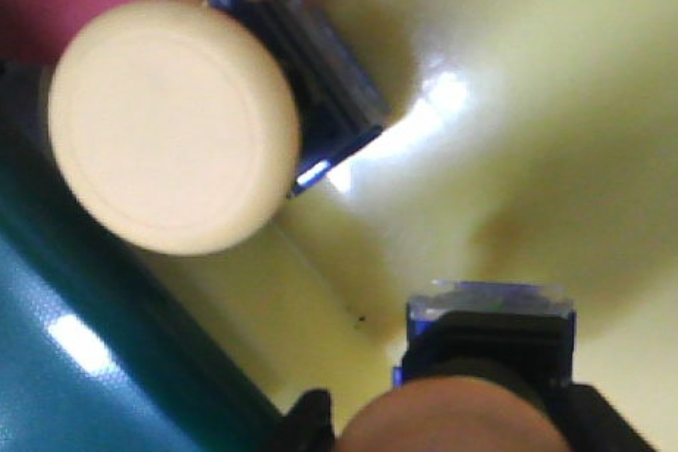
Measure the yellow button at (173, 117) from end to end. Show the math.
Physical size: about 4.0 cm
Endpoints: (173, 2), (173, 253)
Size in pixels = 253 - 2 = 251 px
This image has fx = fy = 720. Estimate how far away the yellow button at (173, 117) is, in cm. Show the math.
Depth = focal length * physical size / size in pixels = 720 * 4.0 / 251 = 11.5 cm
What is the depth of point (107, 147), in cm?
11.5
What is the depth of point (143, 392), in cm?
13.6
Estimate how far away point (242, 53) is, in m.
0.111
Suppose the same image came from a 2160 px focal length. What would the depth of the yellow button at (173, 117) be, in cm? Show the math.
Depth = focal length * physical size / size in pixels = 2160 * 4.0 / 251 = 34.4 cm
